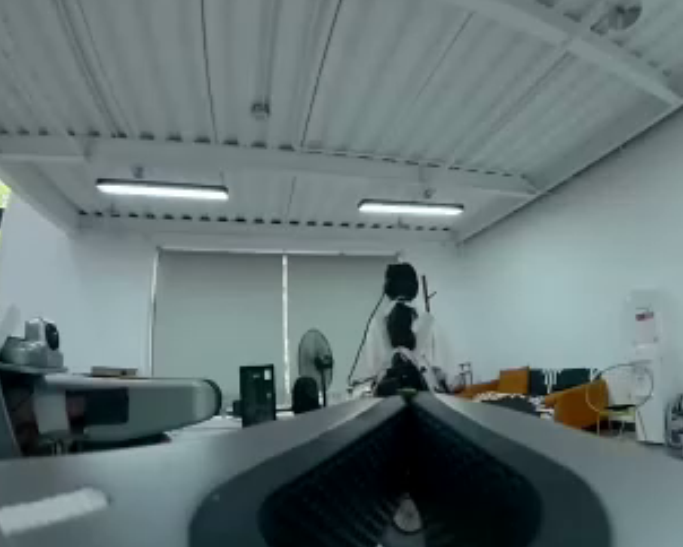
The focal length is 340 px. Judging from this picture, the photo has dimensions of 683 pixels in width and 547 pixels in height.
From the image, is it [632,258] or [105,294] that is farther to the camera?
[105,294]

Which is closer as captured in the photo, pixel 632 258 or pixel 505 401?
pixel 632 258

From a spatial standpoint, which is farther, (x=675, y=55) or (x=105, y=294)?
(x=105, y=294)

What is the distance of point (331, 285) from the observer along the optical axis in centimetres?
482.7

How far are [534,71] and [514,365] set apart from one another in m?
3.565

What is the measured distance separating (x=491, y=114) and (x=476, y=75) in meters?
0.503

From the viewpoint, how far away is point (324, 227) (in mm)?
4785

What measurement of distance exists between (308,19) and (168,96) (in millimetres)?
1192

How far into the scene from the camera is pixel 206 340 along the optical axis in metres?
4.457

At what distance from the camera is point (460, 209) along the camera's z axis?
3.404m

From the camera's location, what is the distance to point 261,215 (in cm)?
428.2

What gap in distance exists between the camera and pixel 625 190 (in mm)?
2445

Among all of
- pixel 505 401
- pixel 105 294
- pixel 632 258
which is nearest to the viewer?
pixel 632 258

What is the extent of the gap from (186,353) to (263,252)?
5.469 feet

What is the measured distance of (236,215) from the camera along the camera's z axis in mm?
4262

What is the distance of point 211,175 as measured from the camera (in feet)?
10.720

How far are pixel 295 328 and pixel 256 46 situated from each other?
354.2 cm

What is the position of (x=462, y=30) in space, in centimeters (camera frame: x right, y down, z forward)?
(67.1, -142.5, 160.0)

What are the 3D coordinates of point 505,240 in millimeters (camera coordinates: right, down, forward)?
(2168, -406, 4160)

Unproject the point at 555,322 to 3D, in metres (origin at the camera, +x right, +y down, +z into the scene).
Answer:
(2.375, 0.615, 3.378)

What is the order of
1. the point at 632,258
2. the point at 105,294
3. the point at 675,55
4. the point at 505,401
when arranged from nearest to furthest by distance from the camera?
the point at 675,55
the point at 632,258
the point at 505,401
the point at 105,294

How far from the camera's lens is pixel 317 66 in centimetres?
192.1

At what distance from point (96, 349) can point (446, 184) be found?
15.266 ft
